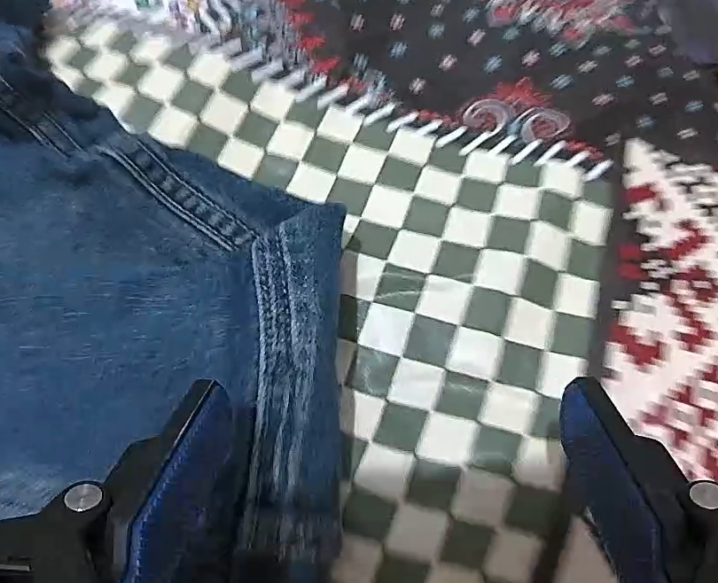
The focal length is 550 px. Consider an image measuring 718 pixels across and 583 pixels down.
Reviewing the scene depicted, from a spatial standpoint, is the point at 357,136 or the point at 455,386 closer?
the point at 455,386

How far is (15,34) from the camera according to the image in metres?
0.168

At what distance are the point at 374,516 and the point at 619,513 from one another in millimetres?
88

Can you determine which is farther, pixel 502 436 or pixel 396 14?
pixel 396 14

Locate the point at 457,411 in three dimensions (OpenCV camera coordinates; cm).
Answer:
(3.0, 3.8, 16.4)

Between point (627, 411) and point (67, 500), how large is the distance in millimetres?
154

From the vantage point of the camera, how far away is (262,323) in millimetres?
152

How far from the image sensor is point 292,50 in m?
0.220

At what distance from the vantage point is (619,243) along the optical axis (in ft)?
0.608

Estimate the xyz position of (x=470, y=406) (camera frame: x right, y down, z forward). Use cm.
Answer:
(3.4, 3.6, 16.4)

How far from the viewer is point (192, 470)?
95 mm

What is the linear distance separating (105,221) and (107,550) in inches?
4.61

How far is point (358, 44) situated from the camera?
0.228 m

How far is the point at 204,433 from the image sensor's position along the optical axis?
0.103 metres

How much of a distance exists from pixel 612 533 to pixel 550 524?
0.231ft

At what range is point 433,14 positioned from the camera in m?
0.244

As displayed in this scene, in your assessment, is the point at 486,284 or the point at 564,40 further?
the point at 564,40

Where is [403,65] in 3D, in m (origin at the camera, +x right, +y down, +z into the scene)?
(0.019, -0.101, 0.227)

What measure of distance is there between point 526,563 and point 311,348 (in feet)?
0.295

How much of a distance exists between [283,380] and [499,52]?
182 millimetres

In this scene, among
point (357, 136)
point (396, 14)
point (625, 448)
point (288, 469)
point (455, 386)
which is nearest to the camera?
point (625, 448)

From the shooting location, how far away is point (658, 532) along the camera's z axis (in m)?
0.067

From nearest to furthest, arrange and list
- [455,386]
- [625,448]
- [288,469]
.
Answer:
[625,448]
[288,469]
[455,386]
